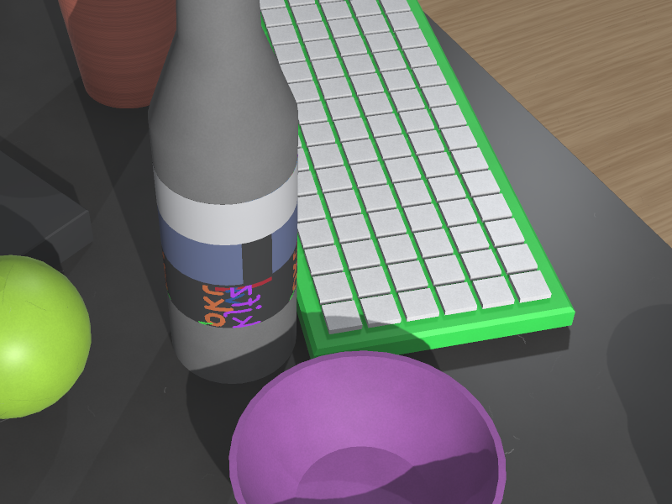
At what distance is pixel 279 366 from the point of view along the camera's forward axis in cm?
55.6

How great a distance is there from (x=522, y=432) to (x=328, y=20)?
311 mm

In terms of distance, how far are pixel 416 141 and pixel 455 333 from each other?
0.439 ft

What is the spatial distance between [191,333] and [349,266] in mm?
92

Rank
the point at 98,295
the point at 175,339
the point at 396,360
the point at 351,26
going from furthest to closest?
the point at 351,26, the point at 98,295, the point at 175,339, the point at 396,360

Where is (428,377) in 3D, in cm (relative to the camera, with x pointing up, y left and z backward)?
(-5.4, -4.0, -51.0)

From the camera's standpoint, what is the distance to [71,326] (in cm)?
50.6

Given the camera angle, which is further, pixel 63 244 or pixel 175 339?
pixel 63 244

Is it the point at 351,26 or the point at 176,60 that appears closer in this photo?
the point at 176,60

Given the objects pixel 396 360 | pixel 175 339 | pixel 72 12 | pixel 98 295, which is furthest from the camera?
pixel 72 12

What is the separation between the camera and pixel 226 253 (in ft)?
1.596

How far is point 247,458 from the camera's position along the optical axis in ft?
1.596

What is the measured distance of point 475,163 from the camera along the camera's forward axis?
63.7 cm

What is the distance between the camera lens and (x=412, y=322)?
560 millimetres

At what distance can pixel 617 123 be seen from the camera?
171.8 centimetres

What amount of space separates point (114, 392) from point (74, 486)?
52mm

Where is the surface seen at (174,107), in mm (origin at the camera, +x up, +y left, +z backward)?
(55, 61, -448)

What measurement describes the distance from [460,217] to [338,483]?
16.7 centimetres

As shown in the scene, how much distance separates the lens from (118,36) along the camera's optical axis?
64.4 centimetres

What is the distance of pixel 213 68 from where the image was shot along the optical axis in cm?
43.4

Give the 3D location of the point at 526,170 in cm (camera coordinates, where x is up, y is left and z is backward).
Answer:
(4.5, -10.7, -66.0)
